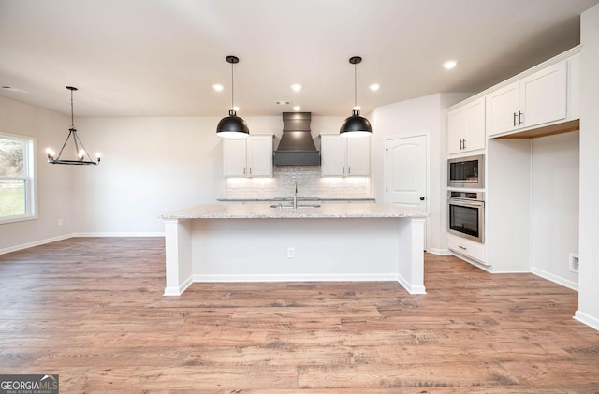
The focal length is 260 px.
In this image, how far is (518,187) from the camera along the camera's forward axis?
320 cm

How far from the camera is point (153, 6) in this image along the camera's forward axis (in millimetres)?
2029

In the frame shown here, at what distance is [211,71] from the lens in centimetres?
322

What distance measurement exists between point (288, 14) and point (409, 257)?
2576mm

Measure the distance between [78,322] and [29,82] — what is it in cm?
357

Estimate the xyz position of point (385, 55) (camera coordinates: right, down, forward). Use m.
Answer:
(0.96, -1.58, 2.86)

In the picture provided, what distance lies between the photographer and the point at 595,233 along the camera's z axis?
1974mm

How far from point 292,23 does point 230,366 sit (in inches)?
107

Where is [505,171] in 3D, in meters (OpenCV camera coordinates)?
(2.58, -0.32, 3.19)

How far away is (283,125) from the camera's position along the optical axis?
543 cm

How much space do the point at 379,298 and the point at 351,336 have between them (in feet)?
2.46

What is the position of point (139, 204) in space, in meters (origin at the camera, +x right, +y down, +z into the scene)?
(-3.44, 0.16, 5.51)

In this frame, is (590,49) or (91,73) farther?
(91,73)

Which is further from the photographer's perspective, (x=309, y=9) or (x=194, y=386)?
(x=309, y=9)

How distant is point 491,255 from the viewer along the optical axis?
322cm

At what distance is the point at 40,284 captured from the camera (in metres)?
2.94

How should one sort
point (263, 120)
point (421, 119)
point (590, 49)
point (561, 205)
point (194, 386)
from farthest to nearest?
point (263, 120)
point (421, 119)
point (561, 205)
point (590, 49)
point (194, 386)

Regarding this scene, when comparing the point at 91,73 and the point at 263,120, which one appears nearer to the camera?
the point at 91,73

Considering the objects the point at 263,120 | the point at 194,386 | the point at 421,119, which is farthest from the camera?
the point at 263,120

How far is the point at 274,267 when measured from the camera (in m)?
3.01

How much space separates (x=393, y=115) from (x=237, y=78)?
2.74 m

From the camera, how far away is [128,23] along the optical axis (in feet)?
7.38

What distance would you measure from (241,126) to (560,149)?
3.57 metres
